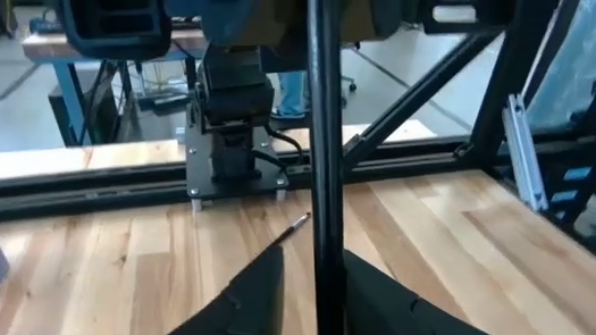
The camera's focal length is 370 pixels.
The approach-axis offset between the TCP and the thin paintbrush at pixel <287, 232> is 11.4 inches.
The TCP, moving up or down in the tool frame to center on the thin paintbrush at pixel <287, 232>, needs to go 4.5 inches down.
